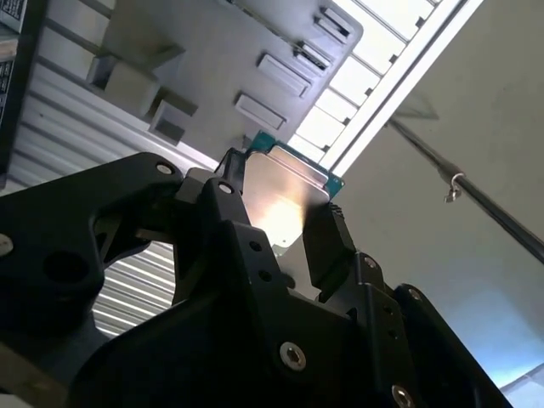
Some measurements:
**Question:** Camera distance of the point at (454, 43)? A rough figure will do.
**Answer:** 43 inches.

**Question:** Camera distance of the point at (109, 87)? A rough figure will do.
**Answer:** 9 inches.

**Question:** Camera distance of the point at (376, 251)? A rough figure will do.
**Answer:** 61 inches.

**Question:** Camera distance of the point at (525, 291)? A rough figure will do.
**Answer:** 68 inches.

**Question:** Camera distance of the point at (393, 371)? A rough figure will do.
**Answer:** 3 inches.

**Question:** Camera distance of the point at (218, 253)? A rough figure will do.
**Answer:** 3 inches.

